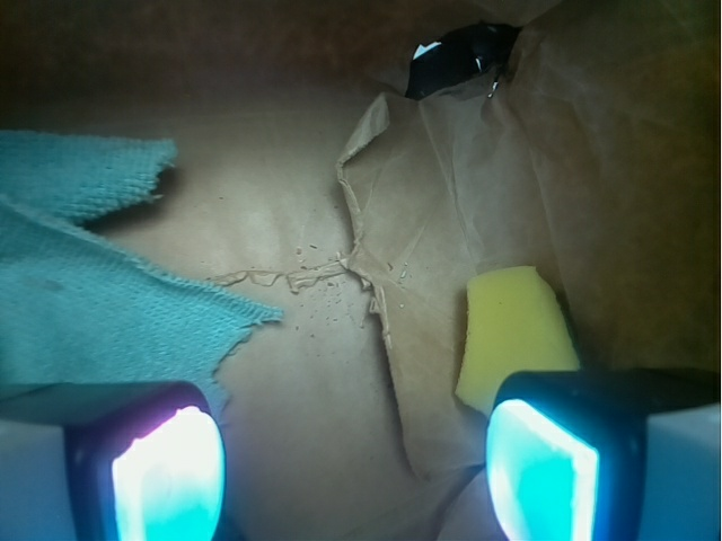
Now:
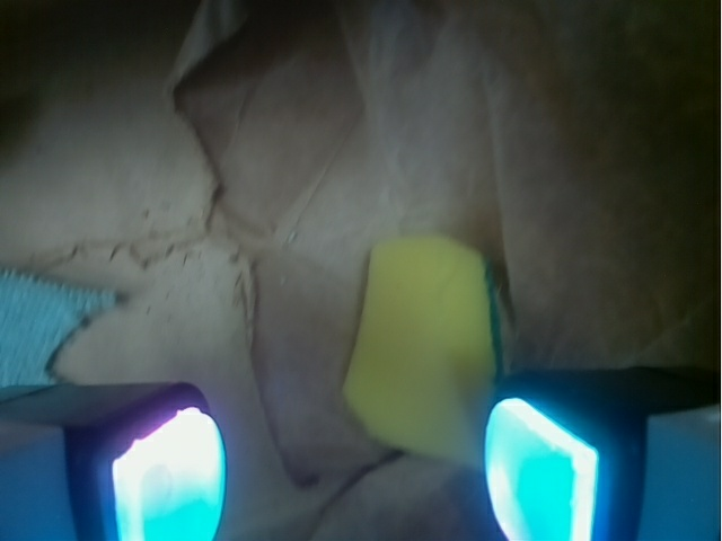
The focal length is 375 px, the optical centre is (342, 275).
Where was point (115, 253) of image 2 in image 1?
[275, 280]
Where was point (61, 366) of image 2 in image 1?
[226, 371]
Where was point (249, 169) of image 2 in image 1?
[376, 223]
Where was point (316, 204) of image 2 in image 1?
[419, 251]
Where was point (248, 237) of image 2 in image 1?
[373, 272]
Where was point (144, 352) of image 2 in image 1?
[293, 362]
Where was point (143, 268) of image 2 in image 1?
[295, 294]
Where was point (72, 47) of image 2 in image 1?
[251, 132]
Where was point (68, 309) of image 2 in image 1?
[238, 322]
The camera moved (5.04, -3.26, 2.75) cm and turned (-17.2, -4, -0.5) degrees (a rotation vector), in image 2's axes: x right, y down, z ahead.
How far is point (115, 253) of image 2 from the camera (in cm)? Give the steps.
Match in image 1: (275, 280)
Lens distortion: small
Corrected for the turn = (275, 280) rotated by (17.2, 4, 0.5) degrees = (300, 164)
Disparity in x = 300 - 115 = 185 px
Pixels from centre = 300 - 342 = -42 px
Depth = (focal length * move right - pixels from centre * move ahead) / disparity = (375 * 5.04 - (-42) * 2.75) / 185 = (1890 - (-115.5)) / 185 = 2005.5 / 185 = 10.8 cm
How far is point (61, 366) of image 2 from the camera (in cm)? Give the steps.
Match in image 1: (226, 371)
Lens distortion: too large to triangulate
Estimated depth ~ 10.1 cm
